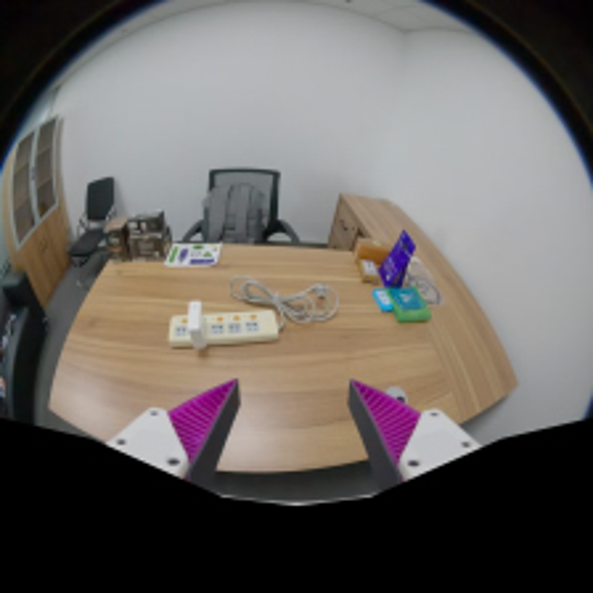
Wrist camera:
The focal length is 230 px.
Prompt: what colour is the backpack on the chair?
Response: The backpack is grey.

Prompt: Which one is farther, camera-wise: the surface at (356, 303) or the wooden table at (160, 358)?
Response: The surface at (356, 303)

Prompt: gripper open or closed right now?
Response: The gripper is open.

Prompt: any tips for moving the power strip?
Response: Keep the cord from snagging.

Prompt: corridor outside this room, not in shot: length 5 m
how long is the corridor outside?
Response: The corridor is 5 m long.

